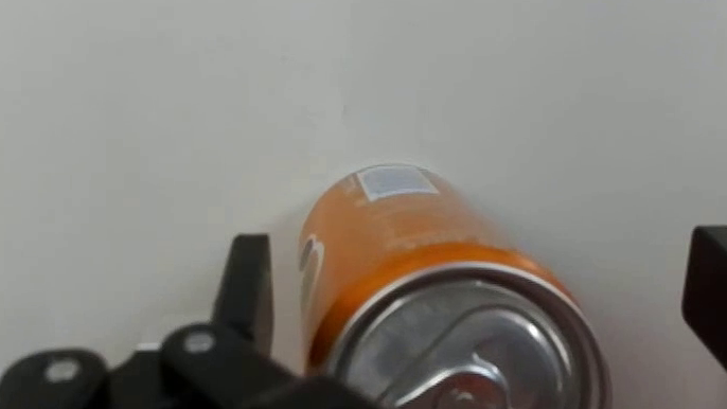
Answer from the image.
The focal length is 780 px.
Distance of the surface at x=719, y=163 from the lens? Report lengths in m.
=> 0.246 m
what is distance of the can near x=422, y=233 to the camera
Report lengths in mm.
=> 157 mm
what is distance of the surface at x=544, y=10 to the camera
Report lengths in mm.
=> 231 mm
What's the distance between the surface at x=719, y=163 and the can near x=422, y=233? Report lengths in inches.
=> 5.3 in
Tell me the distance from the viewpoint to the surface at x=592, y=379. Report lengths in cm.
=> 14.7 cm
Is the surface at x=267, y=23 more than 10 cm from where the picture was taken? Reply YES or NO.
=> YES
